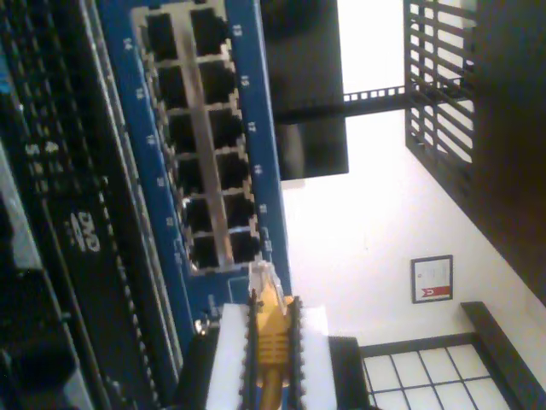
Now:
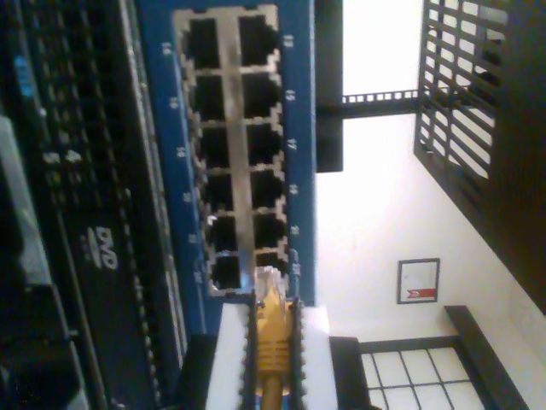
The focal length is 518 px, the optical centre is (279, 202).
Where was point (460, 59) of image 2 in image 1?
[439, 49]
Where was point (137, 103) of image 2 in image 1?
[104, 95]
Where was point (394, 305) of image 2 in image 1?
[410, 304]
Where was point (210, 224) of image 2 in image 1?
[184, 206]
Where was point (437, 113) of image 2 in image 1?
[425, 105]
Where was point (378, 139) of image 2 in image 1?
[381, 140]
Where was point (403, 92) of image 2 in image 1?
[396, 88]
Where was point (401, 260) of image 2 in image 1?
[413, 258]
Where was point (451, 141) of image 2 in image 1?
[438, 130]
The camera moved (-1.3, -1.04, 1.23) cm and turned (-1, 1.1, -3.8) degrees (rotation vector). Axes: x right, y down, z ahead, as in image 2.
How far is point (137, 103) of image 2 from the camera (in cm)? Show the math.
In image 1: (104, 95)
Lens distortion: small
Corrected for the turn = (104, 95) rotated by (1, -1.1, 3.8) degrees = (100, 73)
Parallax in x = 100 - 137 = -37 px
Pixels from centre = 100 - 279 = -179 px
Depth = (focal length * move right - pixels from centre * move ahead) / parallax = (518 * (-1.3) - (-179) * 1.23) / (-37) = (-673.4 - (-220.17)) / (-37) = -453.23 / (-37) = 12.2 cm
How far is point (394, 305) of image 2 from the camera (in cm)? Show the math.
In image 1: (410, 304)
Lens distortion: small
Corrected for the turn = (410, 304) rotated by (1, -1.1, 3.8) degrees = (392, 302)
Parallax in y = 302 - 305 = -3 px, too small to triangulate
Depth: about 358.6 cm
